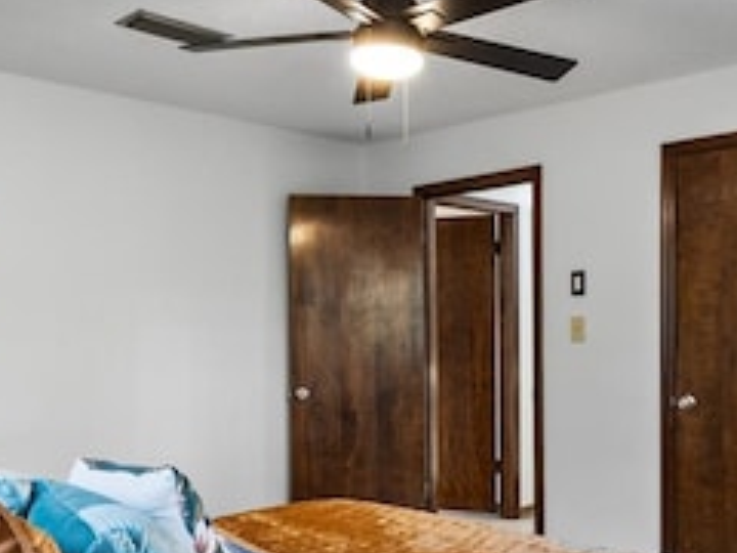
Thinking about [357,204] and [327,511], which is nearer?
[327,511]

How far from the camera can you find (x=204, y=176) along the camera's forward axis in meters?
4.93

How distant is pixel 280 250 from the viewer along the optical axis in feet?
17.3

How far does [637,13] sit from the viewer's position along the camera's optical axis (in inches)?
135

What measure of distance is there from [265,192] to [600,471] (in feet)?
7.71

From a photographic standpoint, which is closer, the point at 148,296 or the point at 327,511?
the point at 327,511

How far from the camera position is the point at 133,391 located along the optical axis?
4544mm

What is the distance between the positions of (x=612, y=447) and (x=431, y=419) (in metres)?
1.21

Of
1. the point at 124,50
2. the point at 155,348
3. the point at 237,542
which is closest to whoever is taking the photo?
the point at 237,542

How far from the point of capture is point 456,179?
17.1 ft

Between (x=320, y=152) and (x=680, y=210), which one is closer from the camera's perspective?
(x=680, y=210)

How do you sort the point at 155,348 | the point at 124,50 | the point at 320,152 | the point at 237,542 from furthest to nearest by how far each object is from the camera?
the point at 320,152
the point at 155,348
the point at 124,50
the point at 237,542

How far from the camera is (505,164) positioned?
4.97 meters

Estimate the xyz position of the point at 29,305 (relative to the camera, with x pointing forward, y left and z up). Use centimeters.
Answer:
(423, 153, -14)

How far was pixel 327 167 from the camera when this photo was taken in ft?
18.2

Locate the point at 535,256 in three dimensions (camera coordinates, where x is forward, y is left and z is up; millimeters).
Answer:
(4819, -878, 94)

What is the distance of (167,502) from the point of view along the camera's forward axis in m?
1.74

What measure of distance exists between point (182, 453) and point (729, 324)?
8.93ft

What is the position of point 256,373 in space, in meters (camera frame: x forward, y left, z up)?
(5.07, 0.61, -0.54)

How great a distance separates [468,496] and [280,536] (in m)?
4.04

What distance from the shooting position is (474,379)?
6.40 m

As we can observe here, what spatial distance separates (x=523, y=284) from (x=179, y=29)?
420 cm

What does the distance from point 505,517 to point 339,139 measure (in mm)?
2758
